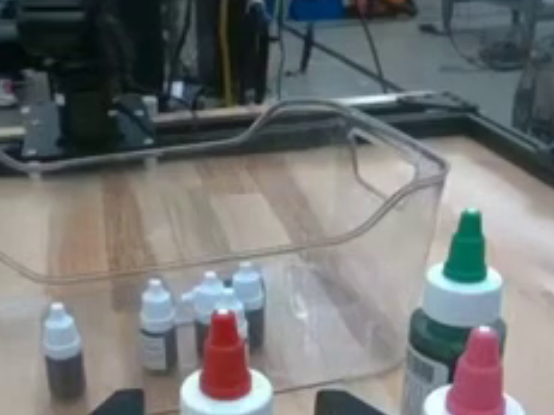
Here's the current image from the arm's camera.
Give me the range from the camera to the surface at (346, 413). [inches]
approx. 3.8 in
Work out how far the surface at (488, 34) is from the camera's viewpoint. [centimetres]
approx. 376.1 cm
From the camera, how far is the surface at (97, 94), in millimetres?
approx. 667 mm
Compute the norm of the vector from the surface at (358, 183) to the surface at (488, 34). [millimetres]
approx. 3523 mm
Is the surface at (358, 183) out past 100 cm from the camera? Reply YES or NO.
NO
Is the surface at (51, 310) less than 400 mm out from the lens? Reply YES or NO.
YES
